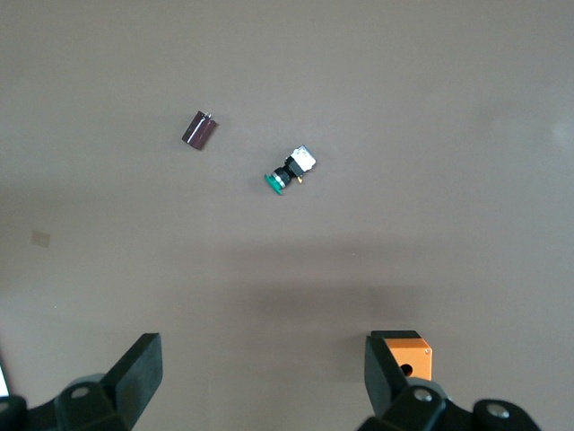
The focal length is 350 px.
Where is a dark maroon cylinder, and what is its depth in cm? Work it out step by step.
Pixel: (202, 126)
Endpoints: (191, 144), (209, 114)
Size in the image = √((209 − 191)² + (144 − 114)²) = 35 px
Physical size ≈ 5.4 cm
Depth = focal length × physical size / size in the image = 350 × 5.4 / 35 = 54.0 cm
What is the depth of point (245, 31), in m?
0.527
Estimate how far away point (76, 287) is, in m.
0.568
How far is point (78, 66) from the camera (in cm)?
53.4
